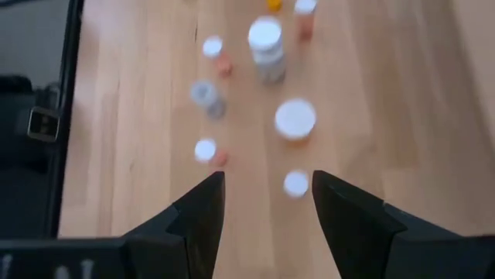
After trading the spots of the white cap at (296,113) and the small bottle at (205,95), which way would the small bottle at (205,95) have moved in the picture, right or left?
right
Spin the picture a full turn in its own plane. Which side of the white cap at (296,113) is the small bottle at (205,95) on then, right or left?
left
